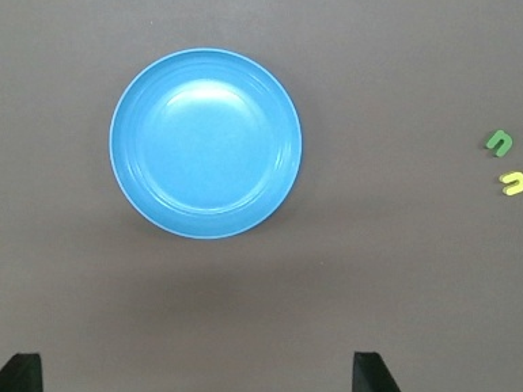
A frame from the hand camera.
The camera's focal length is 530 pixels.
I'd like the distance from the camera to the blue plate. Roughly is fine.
Looks like 56 centimetres.

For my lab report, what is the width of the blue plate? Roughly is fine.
The blue plate: about 20 centimetres.

